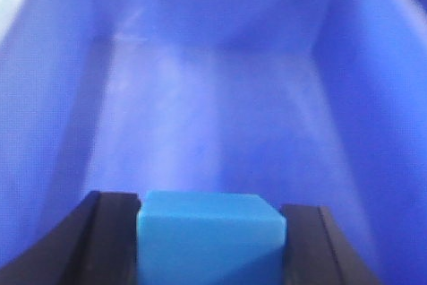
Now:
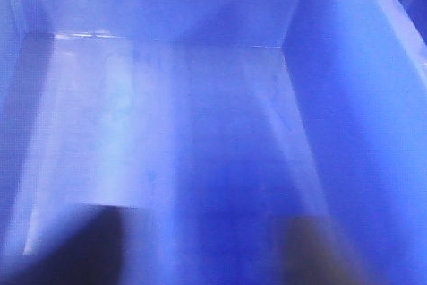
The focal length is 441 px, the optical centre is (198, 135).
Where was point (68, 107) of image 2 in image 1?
[128, 97]
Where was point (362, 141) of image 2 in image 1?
[382, 117]
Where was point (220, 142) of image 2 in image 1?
[258, 127]
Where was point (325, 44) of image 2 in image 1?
[350, 43]
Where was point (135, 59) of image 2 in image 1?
[183, 60]
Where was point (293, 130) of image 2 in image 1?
[322, 119]
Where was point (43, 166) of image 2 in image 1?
[110, 140]
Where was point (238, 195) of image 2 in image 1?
[274, 169]
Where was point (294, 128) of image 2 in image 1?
[323, 118]
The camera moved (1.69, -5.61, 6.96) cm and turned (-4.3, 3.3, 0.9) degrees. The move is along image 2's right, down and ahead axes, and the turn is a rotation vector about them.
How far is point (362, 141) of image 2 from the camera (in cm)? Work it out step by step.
In image 1: (382, 117)
Lens distortion: small
With the camera's turn undone = (382, 117) rotated by (4.3, -3.3, -0.9) degrees = (353, 82)
Shift in y = 82 - 141 = -59 px
Pixels from centre = 82 - 135 = -53 px
Depth = (focal length * move down - pixels from centre * move ahead) / shift = (441 * (-5.61) - (-53) * 6.96) / (-59) = (-2474.01 - (-368.88)) / (-59) = -2105.13 / (-59) = 35.7 cm
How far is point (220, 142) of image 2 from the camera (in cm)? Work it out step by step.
In image 1: (258, 127)
Lens distortion: small
With the camera's turn undone = (258, 127) rotated by (4.3, -3.3, -0.9) degrees = (232, 93)
Shift in y = 93 - 142 = -49 px
Pixels from centre = 93 - 135 = -42 px
Depth = (focal length * move down - pixels from centre * move ahead) / shift = (441 * (-5.61) - (-42) * 6.96) / (-49) = (-2474.01 - (-292.32)) / (-49) = -2181.69 / (-49) = 44.5 cm
